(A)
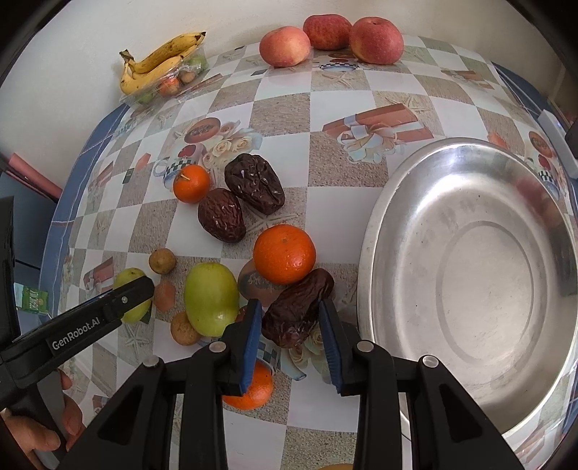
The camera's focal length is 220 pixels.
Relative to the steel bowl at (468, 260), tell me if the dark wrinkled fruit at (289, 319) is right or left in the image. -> left
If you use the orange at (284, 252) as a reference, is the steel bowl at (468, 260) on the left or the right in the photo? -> right
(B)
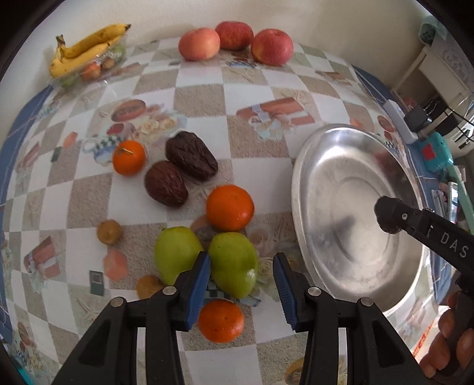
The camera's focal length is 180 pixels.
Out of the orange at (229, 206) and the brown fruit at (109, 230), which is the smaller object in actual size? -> the brown fruit
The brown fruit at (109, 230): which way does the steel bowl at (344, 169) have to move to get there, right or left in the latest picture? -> left
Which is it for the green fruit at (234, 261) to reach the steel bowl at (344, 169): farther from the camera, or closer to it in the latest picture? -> farther
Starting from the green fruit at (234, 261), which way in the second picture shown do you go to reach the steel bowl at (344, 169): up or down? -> up
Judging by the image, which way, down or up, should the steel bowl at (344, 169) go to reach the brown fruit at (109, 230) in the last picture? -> down
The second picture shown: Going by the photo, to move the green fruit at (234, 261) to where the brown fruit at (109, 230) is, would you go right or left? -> left
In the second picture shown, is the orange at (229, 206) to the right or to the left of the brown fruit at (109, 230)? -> right
